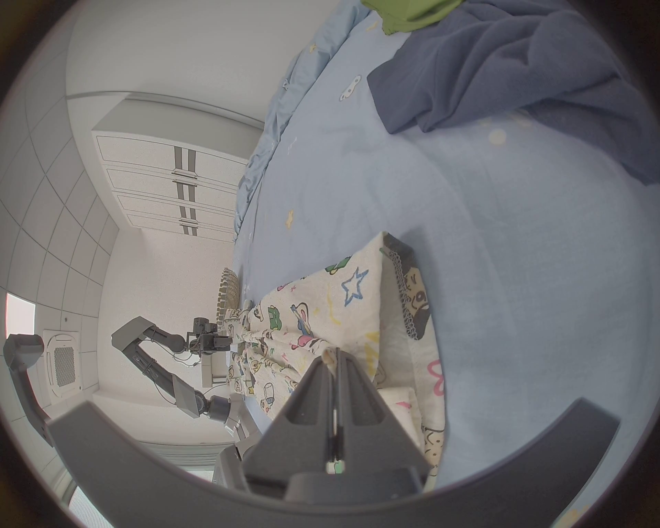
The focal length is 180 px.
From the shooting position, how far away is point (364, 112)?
6.42 inches

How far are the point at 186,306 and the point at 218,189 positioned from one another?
1964 mm

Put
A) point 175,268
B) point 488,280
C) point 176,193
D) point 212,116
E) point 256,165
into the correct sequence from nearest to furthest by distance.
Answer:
point 488,280 < point 256,165 < point 212,116 < point 176,193 < point 175,268

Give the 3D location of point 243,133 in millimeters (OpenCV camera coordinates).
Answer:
(-755, -1150, 1268)

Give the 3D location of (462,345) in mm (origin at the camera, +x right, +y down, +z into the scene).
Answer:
(64, 39, 68)

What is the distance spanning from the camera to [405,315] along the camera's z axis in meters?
0.098

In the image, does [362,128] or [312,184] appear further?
[312,184]

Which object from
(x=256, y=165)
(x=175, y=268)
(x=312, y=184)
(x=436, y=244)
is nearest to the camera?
(x=436, y=244)

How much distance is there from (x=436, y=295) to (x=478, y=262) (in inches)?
1.07

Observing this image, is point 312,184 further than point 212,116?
No

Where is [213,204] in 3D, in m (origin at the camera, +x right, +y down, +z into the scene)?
(-1.211, -0.627, 1.622)

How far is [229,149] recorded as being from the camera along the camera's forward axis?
114.1 centimetres

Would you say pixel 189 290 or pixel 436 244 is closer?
pixel 436 244

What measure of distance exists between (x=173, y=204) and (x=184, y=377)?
2860 millimetres

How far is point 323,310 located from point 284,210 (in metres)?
0.262

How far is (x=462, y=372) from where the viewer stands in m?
0.065

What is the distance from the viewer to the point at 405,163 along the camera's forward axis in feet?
0.369

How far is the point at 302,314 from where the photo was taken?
0.161 metres

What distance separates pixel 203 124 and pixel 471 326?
1.916 meters

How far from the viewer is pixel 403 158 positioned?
4.50 inches

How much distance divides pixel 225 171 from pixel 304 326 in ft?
5.359

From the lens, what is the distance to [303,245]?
23.4 centimetres

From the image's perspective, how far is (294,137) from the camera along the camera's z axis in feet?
1.307
